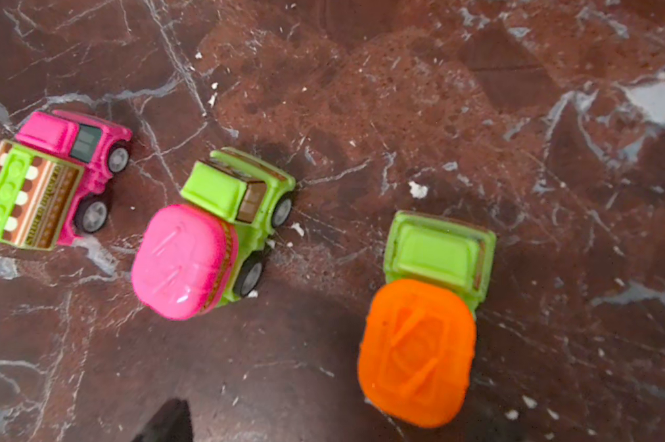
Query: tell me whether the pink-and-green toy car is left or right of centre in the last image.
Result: left
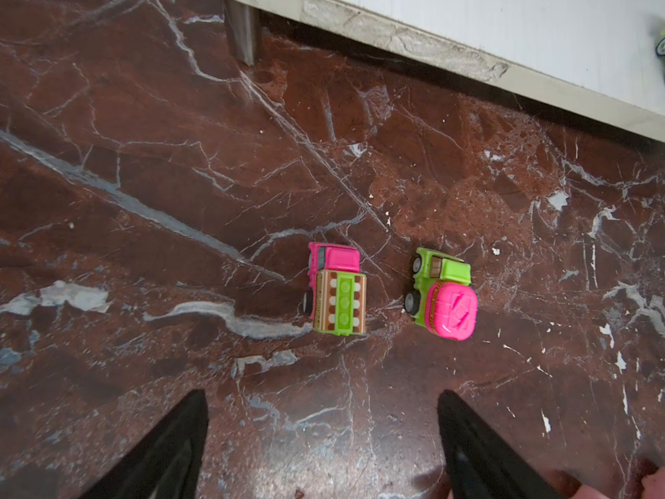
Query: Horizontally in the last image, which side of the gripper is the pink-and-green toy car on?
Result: right
